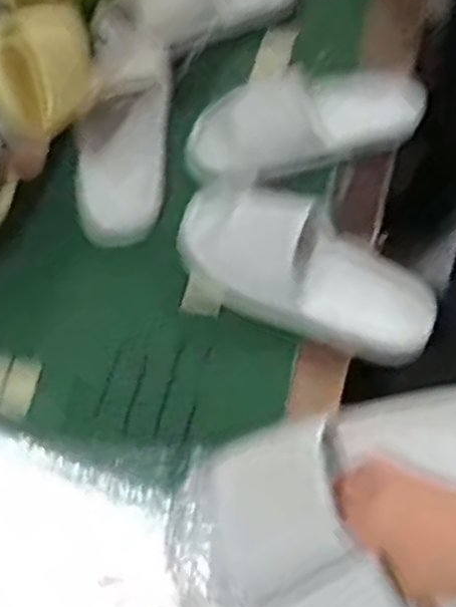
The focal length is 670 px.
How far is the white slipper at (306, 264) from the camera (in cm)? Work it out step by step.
Opposite edges: (180, 223), (436, 319)
Real size parallel to the image plane ≈ 26.7 cm
Size in the image = √((436 - 180)² + (319 - 223)²) = 273 px
Depth = focal length · real size / size in the image = 670 · 26.7 / 273 = 65.5 cm
